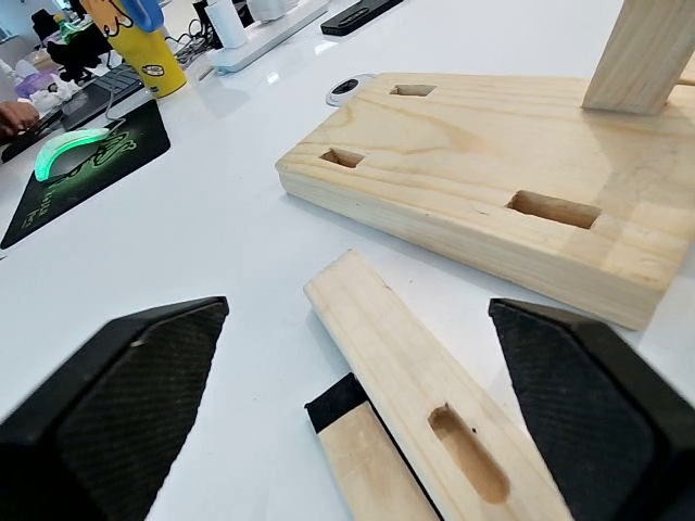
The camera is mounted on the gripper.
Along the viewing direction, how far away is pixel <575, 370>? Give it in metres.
roughly 0.061 m

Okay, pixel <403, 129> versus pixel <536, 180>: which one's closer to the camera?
pixel <536, 180>

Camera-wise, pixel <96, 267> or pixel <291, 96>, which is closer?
pixel <96, 267>

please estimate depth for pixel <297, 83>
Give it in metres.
roughly 0.414 m

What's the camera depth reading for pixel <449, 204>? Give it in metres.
roughly 0.166 m

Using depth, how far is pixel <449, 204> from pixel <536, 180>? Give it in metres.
roughly 0.041 m

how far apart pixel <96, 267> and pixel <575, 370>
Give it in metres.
roughly 0.355 m

